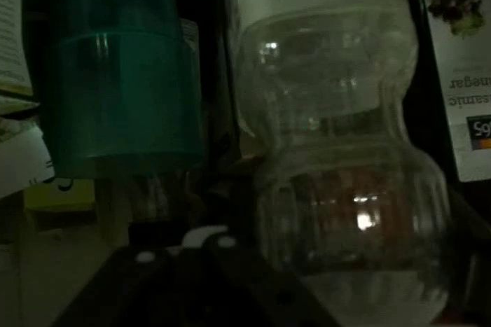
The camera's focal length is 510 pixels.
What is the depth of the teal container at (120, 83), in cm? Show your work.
True span ≈ 6.7 cm
Opposite edges: (51, 43), (180, 34)
Apparent span = √((180 - 51)² + (43 - 34)²) = 129 px
Depth = focal length · true span / apparent span = 510 · 6.7 / 129 = 26.5 cm
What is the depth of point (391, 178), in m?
0.15
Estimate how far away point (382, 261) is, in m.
0.14
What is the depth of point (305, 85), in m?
0.17
